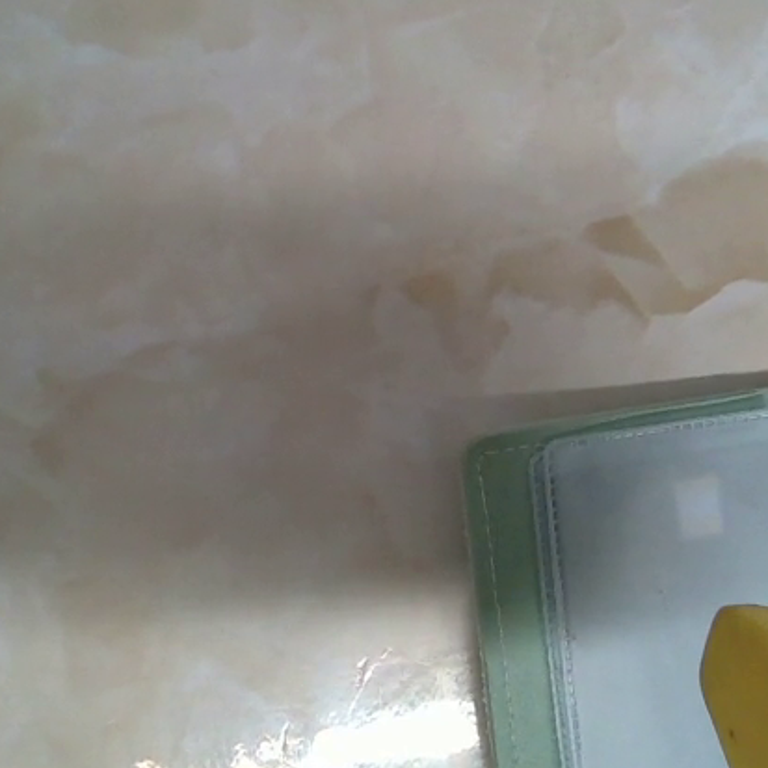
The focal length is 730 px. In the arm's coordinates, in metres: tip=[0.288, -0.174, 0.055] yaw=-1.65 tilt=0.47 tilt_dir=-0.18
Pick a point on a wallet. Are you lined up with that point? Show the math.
Wallet: pixel (622, 523)
Going straight down, the gripper lands at: (329, 556)
Offset right in the image ≈ 0.055 m
Offset up in the image ≈ 0.006 m
Image right, in the arm's axes = (cos(yaw), sin(yaw)) = (cos(-1.65), sin(-1.65)) = (-0.079, -0.997)
Image up, in the arm's axes = (-sin(yaw), cos(yaw)) = (0.997, -0.079)
Move = offset right * image right + offset up * image up = 0.055 * (-0.079, -0.997) + 0.006 * (0.997, -0.079) = (0.002, -0.055) m
New position = tip + move = (0.288, -0.174) + (0.002, -0.055) = (0.290, -0.229) m
Distance to move = sqrt(0.002^2 + (-0.055)^2) = 0.055 m
Lined up (within 0.02 m)? 0.055 >= 0.02, so no
